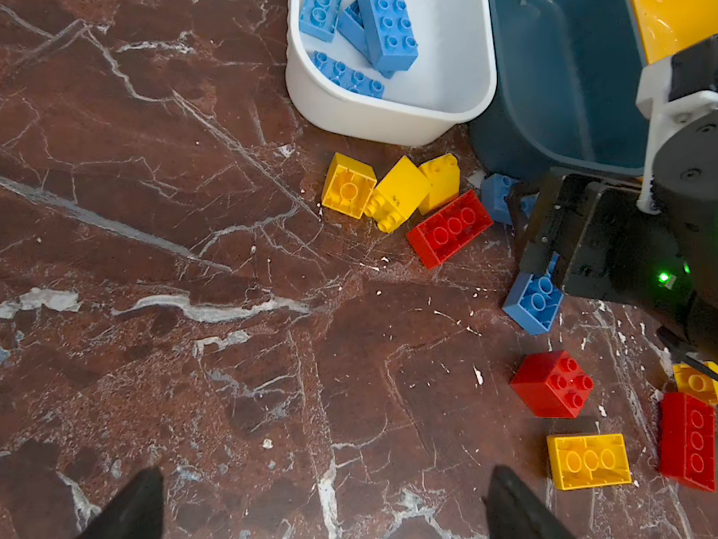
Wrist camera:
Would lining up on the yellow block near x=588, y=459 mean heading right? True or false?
True

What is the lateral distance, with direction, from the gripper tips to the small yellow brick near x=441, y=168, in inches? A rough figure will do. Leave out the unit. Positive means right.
4

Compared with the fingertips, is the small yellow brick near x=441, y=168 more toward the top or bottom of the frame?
Top

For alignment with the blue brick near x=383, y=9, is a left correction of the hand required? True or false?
False

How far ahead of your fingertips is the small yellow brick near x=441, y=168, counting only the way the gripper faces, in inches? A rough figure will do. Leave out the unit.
11

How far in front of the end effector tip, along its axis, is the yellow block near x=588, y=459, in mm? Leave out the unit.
165

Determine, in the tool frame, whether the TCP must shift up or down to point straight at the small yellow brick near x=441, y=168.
down

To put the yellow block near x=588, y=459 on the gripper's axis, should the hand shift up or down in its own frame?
down

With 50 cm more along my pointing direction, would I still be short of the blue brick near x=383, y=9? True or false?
False

